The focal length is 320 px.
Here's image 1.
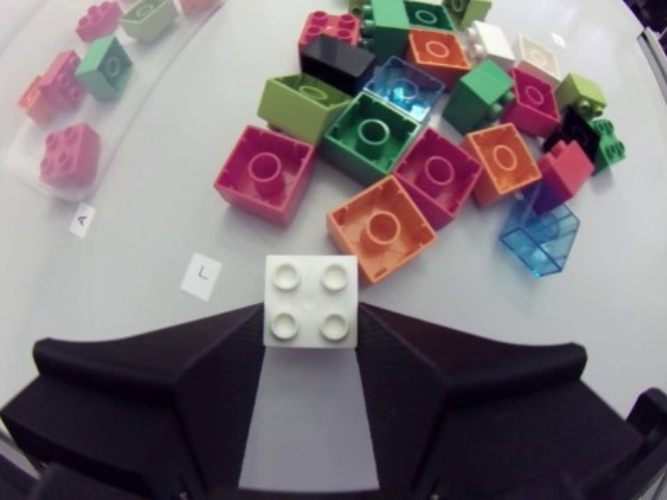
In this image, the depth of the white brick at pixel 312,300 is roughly 10.3 centimetres.
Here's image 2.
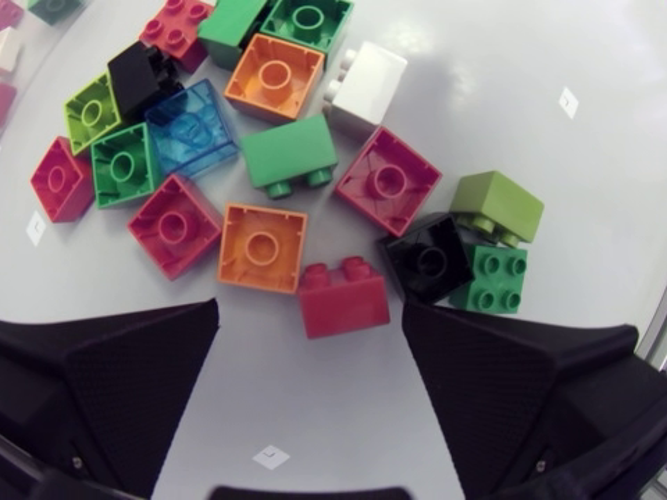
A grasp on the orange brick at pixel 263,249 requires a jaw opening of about 3.1 centimetres.
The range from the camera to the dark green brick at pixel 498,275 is 12.3 centimetres.
